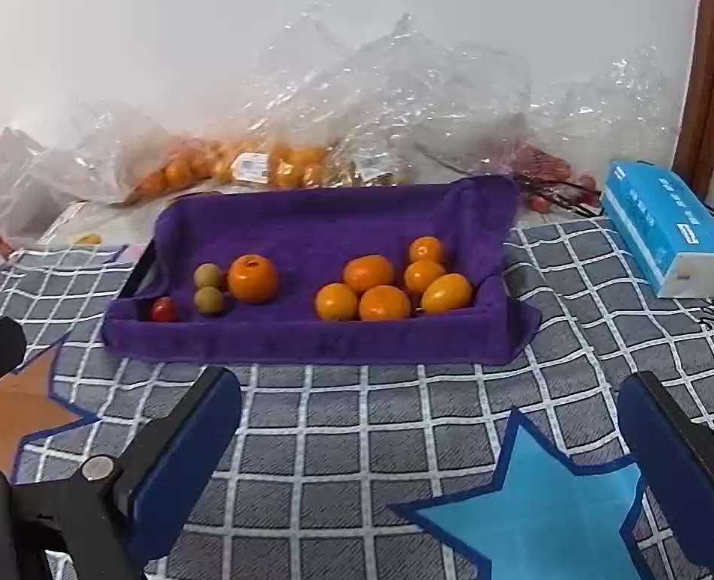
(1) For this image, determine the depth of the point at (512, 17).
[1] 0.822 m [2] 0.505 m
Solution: 2
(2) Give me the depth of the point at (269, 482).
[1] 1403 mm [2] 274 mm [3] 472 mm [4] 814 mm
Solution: 2
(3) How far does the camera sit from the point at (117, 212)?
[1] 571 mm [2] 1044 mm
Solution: 1
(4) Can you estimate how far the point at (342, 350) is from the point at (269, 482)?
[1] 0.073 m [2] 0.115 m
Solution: 2
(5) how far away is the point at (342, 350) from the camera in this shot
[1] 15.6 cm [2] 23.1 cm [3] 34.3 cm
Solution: 3
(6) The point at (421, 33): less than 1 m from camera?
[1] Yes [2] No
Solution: 1
